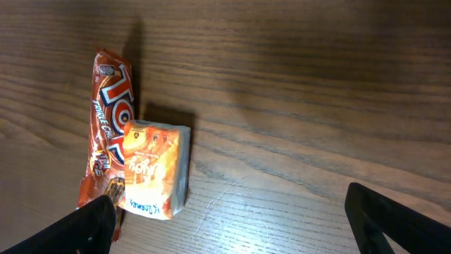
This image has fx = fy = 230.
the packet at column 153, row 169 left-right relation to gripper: left
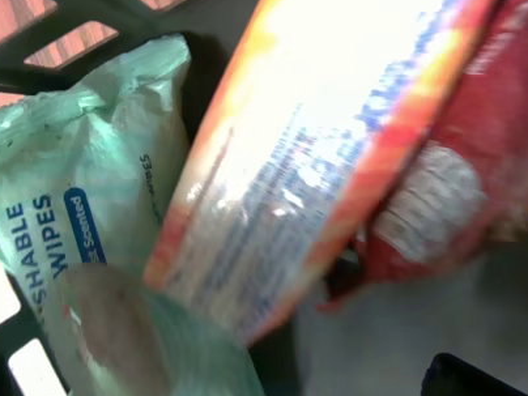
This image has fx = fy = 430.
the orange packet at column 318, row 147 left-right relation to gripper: right
